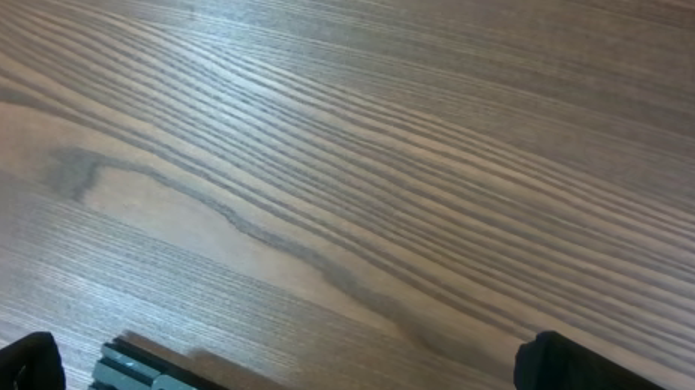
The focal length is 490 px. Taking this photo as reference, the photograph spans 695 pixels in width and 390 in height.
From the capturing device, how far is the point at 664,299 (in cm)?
32.7

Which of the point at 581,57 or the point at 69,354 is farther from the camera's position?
the point at 69,354

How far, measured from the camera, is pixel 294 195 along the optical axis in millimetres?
349

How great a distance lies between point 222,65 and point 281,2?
6.4cm

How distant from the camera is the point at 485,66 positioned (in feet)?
1.12

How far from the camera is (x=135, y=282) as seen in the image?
357mm

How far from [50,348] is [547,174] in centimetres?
31.4

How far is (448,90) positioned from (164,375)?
10.96 inches

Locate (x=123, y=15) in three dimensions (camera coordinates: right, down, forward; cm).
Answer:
(-17.7, -14.2, 36.7)

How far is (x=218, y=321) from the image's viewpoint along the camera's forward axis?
351mm

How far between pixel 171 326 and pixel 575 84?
0.33 metres

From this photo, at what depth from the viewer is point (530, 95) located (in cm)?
33.9

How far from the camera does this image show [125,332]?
356 millimetres

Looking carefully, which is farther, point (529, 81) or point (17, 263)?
point (17, 263)

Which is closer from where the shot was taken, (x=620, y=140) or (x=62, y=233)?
(x=620, y=140)

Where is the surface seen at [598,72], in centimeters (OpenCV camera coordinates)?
(16.4, -8.1, 33.6)

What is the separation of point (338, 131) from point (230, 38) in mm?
110

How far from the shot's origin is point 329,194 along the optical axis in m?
0.35

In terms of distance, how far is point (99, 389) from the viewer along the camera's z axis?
33.2 centimetres

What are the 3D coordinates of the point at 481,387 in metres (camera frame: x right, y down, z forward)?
(0.087, 0.127, 0.333)

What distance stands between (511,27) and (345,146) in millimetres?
138
